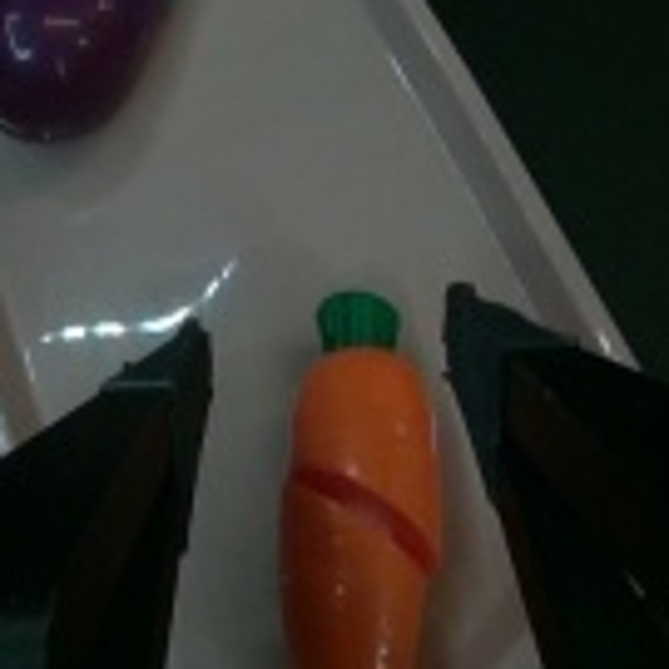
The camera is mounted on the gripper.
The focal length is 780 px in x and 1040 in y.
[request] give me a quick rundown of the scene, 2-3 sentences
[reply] A toy carrot lies on a glossy white tray, between two dark gripper fingers. Part of a shiny purple object shows in the top left corner. The lighting is dim and the area beyond the tray is very dark.
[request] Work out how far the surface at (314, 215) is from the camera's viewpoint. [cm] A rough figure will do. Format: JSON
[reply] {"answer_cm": 21}
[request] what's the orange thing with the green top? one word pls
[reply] Carrot
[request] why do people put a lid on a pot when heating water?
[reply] A lid traps heat and steam, so the water boils faster and uses less energy.
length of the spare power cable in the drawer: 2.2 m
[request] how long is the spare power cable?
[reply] The spare power cable is 2.2 m long.
